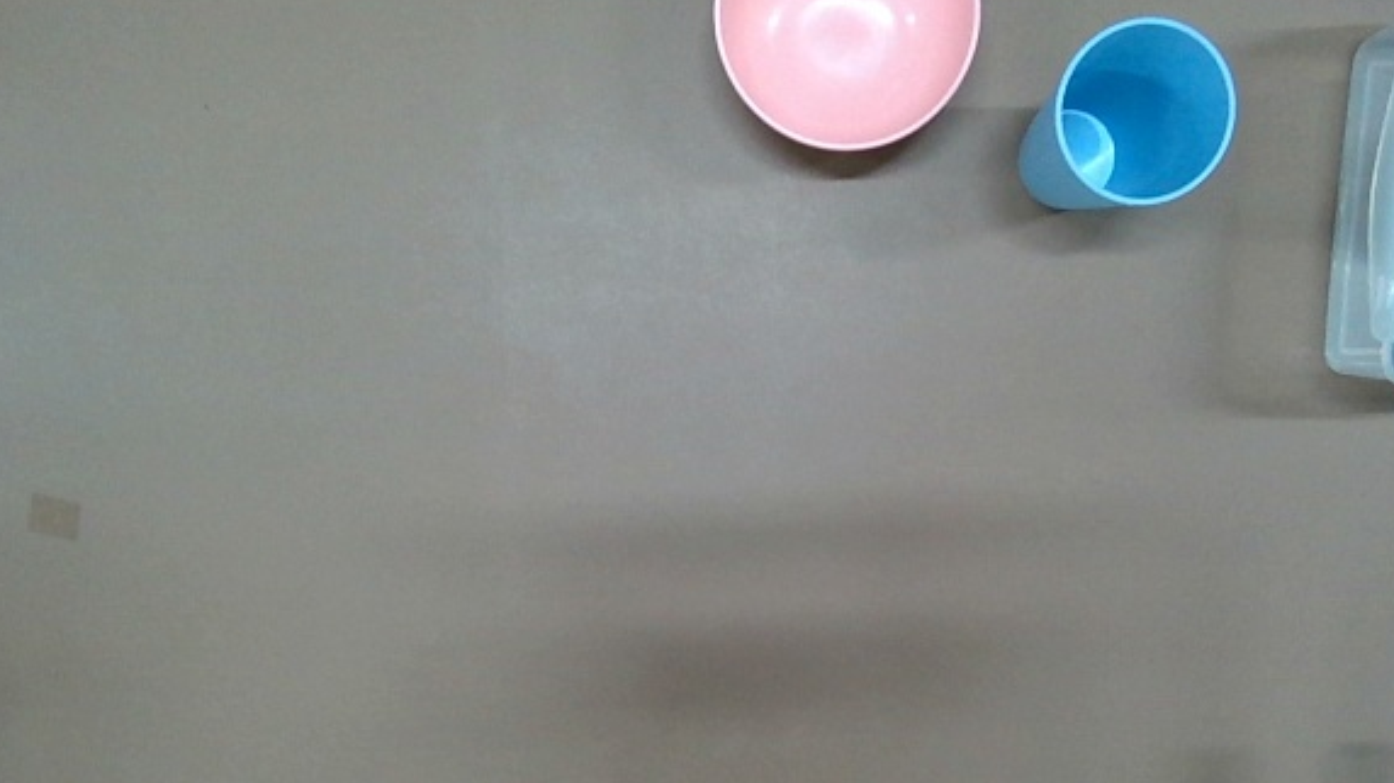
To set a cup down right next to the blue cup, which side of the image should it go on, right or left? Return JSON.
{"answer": "right"}
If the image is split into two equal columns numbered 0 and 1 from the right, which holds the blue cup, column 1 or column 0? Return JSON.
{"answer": "column 0"}
